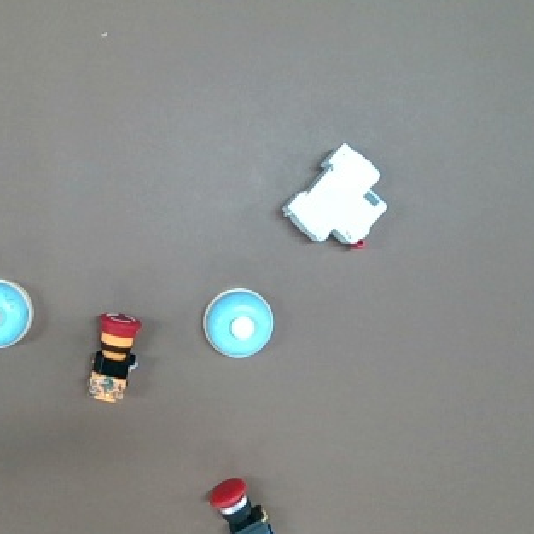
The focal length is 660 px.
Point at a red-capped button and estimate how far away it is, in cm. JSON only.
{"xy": [229, 492], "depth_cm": 62.4}
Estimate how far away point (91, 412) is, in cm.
63.2
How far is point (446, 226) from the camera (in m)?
0.61
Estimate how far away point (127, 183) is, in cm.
60.1
